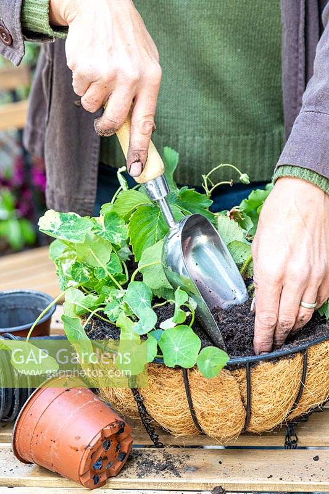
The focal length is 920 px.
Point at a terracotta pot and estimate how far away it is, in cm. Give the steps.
Location: (71, 435)
Edge pixels: (21, 411), (126, 458)
Size in the image = √((126 - 21)² + (458 - 411)²) = 115 px
Physical size ≈ 9.6 cm
Depth = focal length × physical size / size in the image = 920 × 9.6 / 115 = 76.8 cm
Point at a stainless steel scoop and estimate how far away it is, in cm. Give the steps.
Location: (192, 251)
Edge pixels: (126, 123), (224, 349)
Size in the image = √((224 - 126)² + (349 - 123)²) = 246 px
Physical size ≈ 22.4 cm
Depth = focal length × physical size / size in the image = 920 × 22.4 / 246 = 83.8 cm
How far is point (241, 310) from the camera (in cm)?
82.7
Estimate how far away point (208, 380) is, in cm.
74.5
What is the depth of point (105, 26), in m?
0.789
